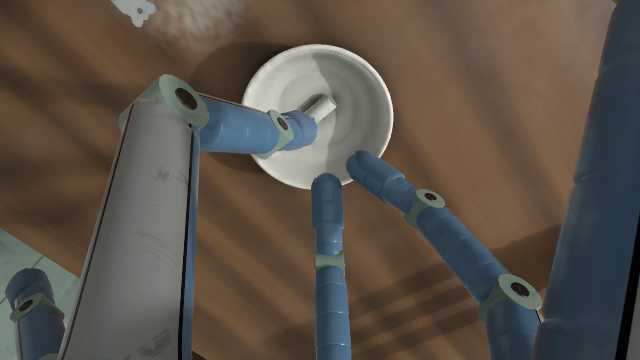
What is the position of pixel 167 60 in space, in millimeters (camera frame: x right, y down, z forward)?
(-88, -69, 219)

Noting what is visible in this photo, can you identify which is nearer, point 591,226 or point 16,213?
point 591,226

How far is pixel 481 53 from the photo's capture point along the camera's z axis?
0.219 meters

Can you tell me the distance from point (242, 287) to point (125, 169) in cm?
27.0

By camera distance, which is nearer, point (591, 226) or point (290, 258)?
point (591, 226)

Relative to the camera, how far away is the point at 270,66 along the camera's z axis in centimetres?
19.2

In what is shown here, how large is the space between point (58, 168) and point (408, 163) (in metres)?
0.236

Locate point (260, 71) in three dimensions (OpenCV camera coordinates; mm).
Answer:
(-30, -55, 193)

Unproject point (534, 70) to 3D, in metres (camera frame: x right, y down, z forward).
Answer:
(0.127, -0.065, 0.224)

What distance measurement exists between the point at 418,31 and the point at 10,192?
292 mm

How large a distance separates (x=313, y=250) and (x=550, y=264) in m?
0.191

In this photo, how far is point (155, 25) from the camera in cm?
20.9

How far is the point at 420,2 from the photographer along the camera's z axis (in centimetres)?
20.5

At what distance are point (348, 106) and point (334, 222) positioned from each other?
85 millimetres

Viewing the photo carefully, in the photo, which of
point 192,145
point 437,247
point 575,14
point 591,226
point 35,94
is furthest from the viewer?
point 35,94

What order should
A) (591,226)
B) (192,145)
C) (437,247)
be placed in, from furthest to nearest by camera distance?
1. (437,247)
2. (192,145)
3. (591,226)

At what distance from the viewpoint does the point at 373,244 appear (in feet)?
0.957

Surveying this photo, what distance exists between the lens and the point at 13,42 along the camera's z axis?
0.213 metres

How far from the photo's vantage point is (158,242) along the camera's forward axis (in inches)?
2.09

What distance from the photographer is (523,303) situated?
0.110m

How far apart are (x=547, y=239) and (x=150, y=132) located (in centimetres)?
30.8

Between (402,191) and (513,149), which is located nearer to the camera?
(402,191)

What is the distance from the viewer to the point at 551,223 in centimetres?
28.3
